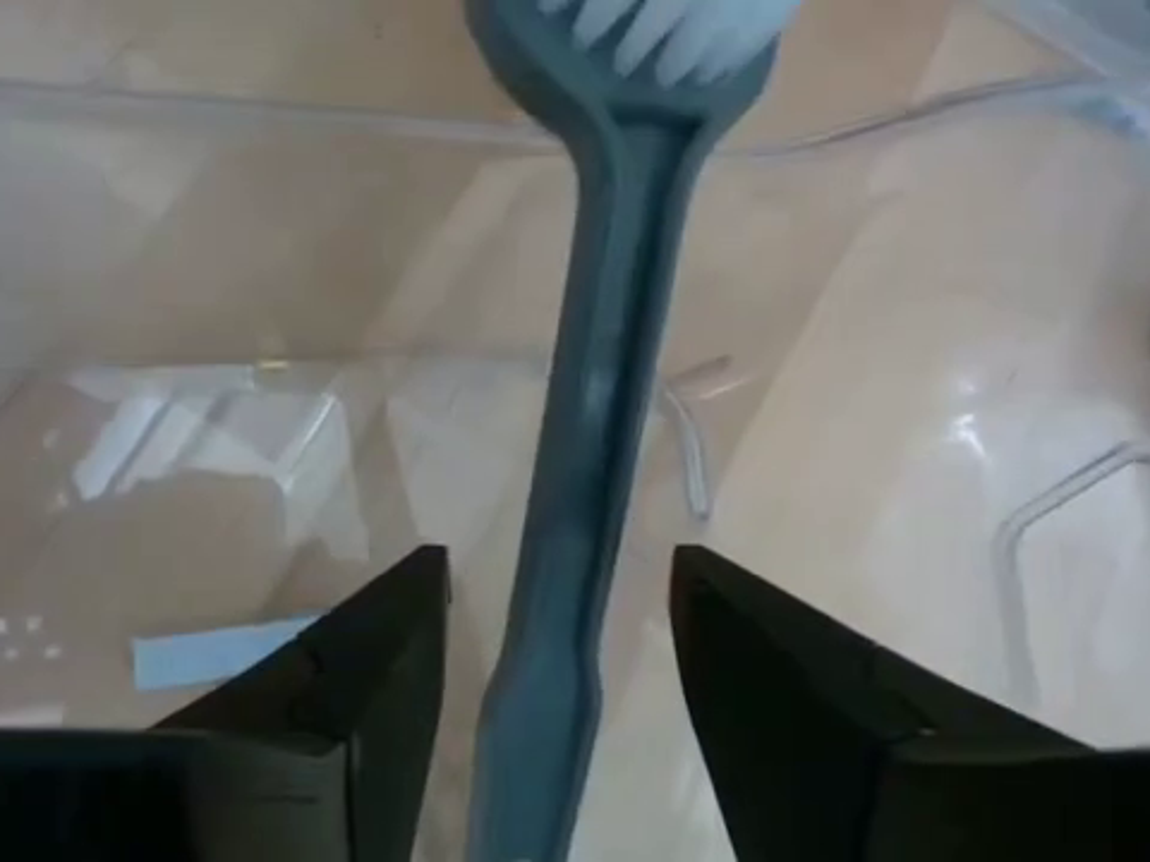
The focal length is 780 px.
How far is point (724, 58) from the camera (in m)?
0.091
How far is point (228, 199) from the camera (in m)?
0.164
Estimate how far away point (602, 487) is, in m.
0.104
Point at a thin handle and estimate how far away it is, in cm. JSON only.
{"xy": [640, 164], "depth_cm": 9.4}
